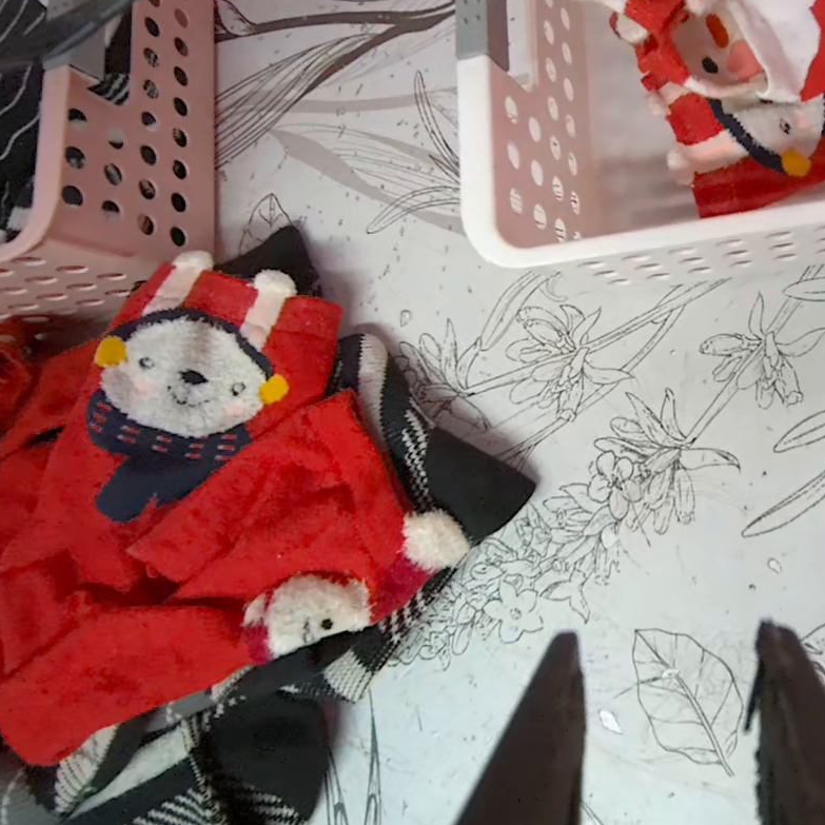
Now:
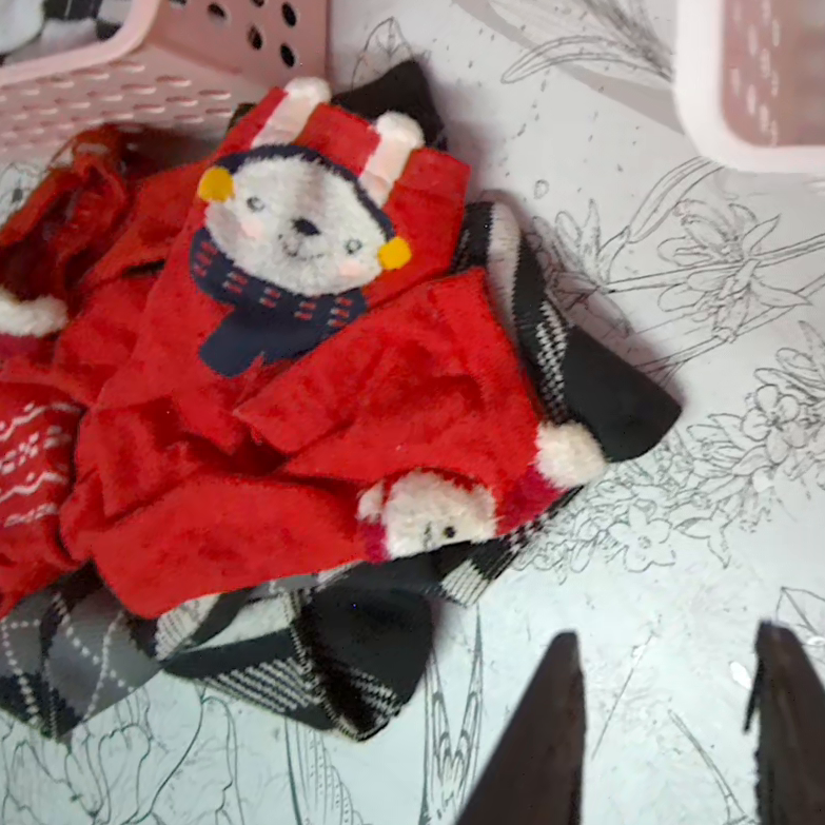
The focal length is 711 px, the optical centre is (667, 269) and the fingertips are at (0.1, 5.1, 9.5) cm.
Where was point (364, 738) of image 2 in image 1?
out of view
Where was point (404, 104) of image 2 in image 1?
[280, 263]
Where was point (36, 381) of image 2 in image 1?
out of view
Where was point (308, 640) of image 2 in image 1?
[208, 768]
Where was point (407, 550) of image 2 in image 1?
[288, 647]
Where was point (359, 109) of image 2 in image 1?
[239, 271]
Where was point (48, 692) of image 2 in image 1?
out of view
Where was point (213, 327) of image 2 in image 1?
[108, 477]
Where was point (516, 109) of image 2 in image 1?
[380, 253]
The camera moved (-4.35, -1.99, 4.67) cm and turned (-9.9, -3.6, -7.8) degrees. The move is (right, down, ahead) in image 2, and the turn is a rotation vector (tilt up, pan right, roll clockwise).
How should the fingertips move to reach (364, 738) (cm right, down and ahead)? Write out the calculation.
Same point in image 1: out of view, so can't triangulate
Depth by eye: about 24.1 cm
Right of the camera: about -10.3 cm
Down from the camera: about 14.8 cm
Offset = (right, down, depth) - fingertips = (-10.3, 14.8, 24.1) - (0.1, 5.1, 9.5) = (-10.4, 9.7, 14.6) cm
Between the fingers? no
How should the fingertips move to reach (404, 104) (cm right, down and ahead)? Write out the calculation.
Same point in image 1: (280, 263)
Lens distortion: small
With the camera's turn undone = (280, 263) rotated by (9.9, 3.6, 7.8) degrees = (341, 92)
Shift in x = 341 - 404 = -63 px
Pixels from centre = 341 - 667 = -326 px
Depth = (focal length * move right - pixels from centre * move ahead) / shift = (711 * (-4.35) - (-326) * 4.67) / (-63) = (-3092.85 - (-1522.42)) / (-63) = -1570.43 / (-63) = 24.9 cm
Right of the camera: about -9.2 cm
Down from the camera: about -5.4 cm
Offset = (right, down, depth) - fingertips = (-9.2, -5.4, 24.9) - (0.1, 5.1, 9.5) = (-9.3, -10.5, 15.4) cm
Between the fingers? no
